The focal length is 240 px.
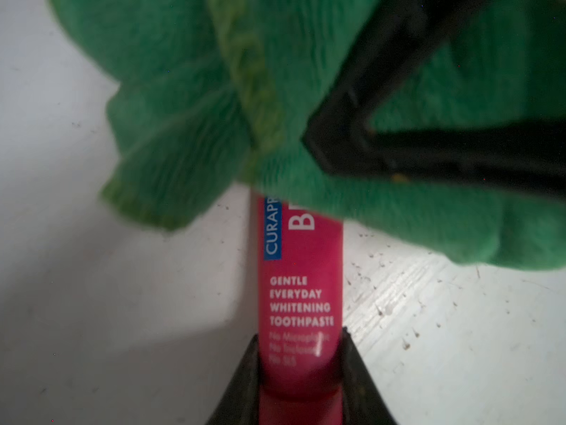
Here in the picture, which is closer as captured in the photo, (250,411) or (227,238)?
(250,411)

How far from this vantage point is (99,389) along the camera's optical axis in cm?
9.4

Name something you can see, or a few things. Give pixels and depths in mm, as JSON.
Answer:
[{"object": "red toothpaste tube", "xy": [300, 287], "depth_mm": 83}]

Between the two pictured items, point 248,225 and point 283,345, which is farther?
point 248,225

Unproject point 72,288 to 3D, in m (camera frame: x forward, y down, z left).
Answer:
(0.098, 0.028, 0.082)

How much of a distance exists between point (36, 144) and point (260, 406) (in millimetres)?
132

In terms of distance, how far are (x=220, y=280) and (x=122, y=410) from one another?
0.056 m

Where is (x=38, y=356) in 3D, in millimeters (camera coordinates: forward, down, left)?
(95, 50, 91)

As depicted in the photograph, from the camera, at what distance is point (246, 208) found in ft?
0.345

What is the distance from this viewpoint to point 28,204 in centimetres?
10.2

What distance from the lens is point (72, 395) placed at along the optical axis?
0.094m

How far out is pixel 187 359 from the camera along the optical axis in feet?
0.318

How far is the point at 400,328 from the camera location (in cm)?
10.0

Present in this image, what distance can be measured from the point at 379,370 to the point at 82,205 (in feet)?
0.454

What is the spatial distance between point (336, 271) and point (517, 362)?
0.093 m

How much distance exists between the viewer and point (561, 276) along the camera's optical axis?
0.105m

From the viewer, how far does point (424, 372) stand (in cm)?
9.8
